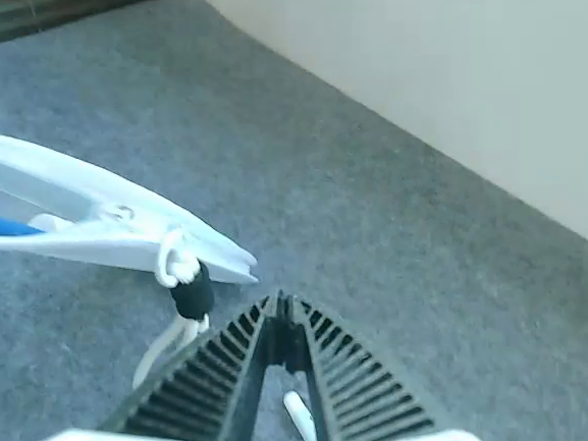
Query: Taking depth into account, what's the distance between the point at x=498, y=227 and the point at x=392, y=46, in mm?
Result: 214 millimeters
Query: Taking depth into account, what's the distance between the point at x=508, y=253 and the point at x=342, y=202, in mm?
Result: 158 millimeters
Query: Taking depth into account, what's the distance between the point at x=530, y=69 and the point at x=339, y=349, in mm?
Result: 375 millimeters
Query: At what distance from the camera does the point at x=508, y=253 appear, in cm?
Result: 40.9 centimeters
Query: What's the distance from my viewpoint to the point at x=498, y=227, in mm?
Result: 428 millimeters
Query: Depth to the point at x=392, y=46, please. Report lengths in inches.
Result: 18.6 inches
